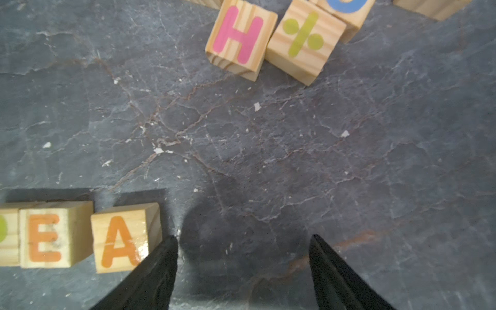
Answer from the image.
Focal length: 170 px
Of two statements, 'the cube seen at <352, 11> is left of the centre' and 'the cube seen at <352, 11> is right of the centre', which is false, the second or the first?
the first
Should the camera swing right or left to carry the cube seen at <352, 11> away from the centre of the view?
left
